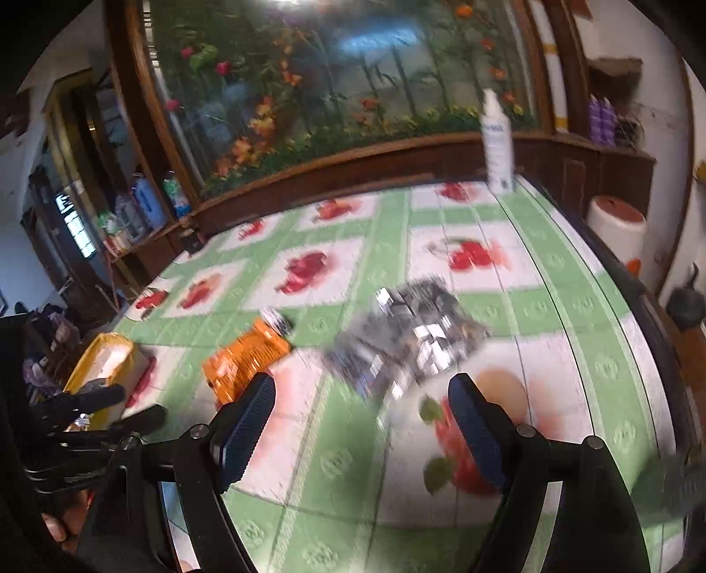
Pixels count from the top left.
> State how much farther from the camera the point at (431,164) is than the point at (591,325). No need to be exact.
The point at (431,164) is farther by 82 cm.
> How far away from the viewer does the point at (255,485) sit? No need to be exact.
It's about 15 cm away.
> is the point at (368,85) behind the point at (583,365) depth-wise
Yes.
> Give the depth of the point at (553,161) relative to the camera. No need to be exact.
The depth is 83 cm.
> Find the distance between the point at (547,137) and the camera. No need to be exact.
The camera is 77 cm from the point at (547,137).
> How far are the point at (583,365) and the point at (431,164) from each other? No need to be exact.
About 106 cm, straight-line.
